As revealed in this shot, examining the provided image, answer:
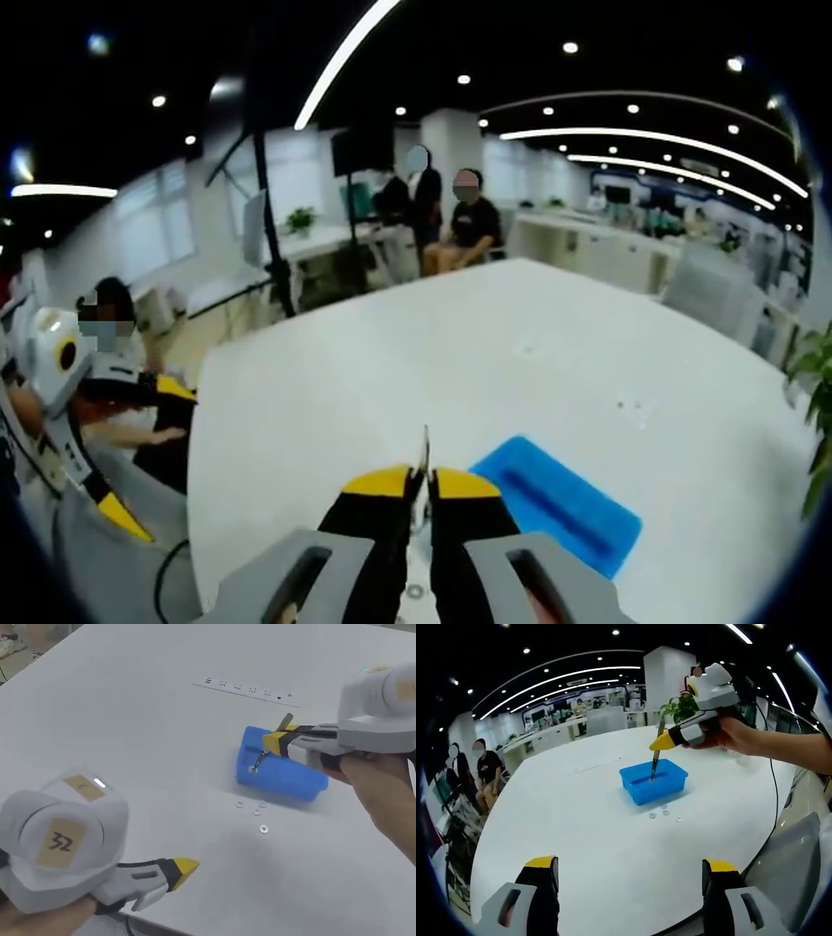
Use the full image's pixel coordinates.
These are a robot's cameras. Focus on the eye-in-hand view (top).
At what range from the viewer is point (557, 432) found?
30.8cm

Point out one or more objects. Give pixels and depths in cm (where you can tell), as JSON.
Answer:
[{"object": "tweezers", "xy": [426, 456]}, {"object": "container", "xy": [559, 514], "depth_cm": 20.5}]

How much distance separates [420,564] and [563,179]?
637.8 centimetres

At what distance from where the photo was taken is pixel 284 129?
9.315ft

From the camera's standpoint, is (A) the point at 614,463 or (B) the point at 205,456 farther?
(B) the point at 205,456

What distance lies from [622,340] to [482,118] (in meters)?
4.32

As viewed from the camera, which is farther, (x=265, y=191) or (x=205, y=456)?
(x=265, y=191)

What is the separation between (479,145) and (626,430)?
12.993ft

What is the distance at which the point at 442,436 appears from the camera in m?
0.33

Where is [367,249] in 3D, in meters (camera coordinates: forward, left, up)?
(2.195, 0.441, 0.680)

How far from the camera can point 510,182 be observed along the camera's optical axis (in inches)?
176.38

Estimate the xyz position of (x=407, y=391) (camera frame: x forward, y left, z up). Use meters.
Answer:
(0.410, 0.019, -0.091)

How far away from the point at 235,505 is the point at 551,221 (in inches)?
121.01

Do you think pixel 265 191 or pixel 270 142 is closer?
pixel 265 191

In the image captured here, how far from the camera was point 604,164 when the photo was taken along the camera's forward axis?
12.770ft

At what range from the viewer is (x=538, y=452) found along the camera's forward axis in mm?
231

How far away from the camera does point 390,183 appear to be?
84.29 inches

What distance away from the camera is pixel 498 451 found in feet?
0.79
